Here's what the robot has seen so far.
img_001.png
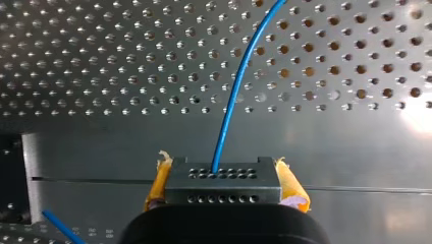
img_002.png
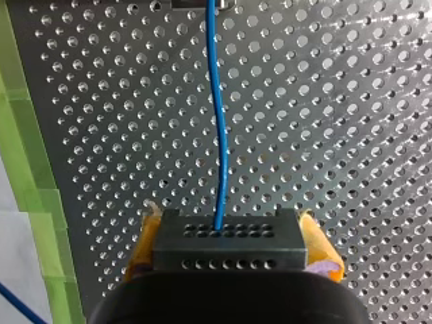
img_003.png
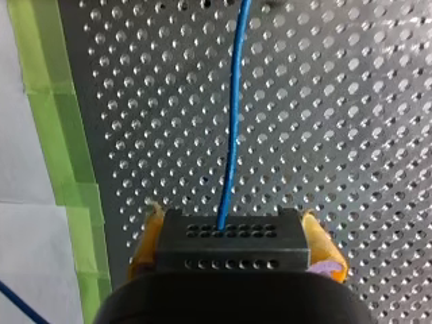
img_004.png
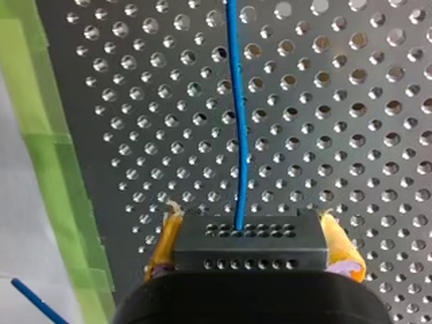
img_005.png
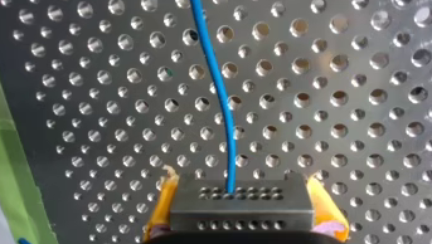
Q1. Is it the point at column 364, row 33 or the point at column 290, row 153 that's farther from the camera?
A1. the point at column 290, row 153

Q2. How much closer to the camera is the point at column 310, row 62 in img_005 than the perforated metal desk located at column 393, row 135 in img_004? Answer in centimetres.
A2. 4.0 cm

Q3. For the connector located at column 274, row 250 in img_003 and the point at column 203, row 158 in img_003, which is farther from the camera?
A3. the point at column 203, row 158 in img_003

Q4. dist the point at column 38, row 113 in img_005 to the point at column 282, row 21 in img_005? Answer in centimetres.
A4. 17.5 cm

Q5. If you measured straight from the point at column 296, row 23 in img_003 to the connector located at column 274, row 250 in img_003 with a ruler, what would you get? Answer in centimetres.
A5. 27.6 cm

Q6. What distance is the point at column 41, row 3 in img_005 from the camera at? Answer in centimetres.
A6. 23.0 cm

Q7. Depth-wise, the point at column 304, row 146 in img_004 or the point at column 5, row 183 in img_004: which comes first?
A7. the point at column 304, row 146 in img_004

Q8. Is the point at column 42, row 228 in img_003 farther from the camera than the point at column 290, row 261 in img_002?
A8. yes

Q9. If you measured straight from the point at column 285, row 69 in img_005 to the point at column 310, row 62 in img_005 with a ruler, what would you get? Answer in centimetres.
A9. 1.4 cm

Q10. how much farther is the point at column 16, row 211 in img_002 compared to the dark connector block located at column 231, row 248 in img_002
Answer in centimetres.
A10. 33.6 cm

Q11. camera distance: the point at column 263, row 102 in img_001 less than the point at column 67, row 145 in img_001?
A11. yes

